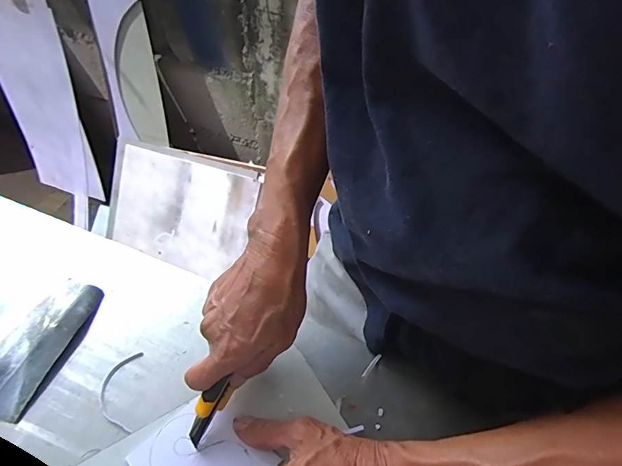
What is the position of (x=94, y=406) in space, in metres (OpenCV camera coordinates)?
(-0.190, 0.152, 0.372)

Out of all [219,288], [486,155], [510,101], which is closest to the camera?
[510,101]

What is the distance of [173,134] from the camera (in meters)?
1.262

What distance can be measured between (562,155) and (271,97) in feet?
3.207

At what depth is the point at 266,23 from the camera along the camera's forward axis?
0.949 m

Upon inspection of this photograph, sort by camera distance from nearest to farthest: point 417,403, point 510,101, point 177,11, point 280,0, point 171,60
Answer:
point 510,101 → point 417,403 → point 280,0 → point 177,11 → point 171,60

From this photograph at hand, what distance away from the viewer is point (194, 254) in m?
1.262

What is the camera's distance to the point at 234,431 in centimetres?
35.5

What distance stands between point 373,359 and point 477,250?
207 millimetres

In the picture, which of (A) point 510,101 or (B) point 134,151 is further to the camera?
(B) point 134,151

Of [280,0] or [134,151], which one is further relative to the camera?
[134,151]

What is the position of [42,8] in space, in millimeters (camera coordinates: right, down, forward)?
(-730, -611, 1153)

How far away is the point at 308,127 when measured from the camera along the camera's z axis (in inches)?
12.92

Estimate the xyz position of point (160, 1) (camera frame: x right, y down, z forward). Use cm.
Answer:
(-36.2, -56.0, 101.8)

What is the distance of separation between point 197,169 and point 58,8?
56.1 centimetres

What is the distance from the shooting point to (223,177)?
3.945 ft

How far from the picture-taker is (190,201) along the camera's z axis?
124.6cm

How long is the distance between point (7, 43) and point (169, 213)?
0.702 metres

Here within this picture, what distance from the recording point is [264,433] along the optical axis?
33.2 centimetres

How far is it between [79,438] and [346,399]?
229 mm

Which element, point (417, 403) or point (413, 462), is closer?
point (413, 462)

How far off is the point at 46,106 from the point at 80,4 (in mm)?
432

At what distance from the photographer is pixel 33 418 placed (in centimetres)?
36.5
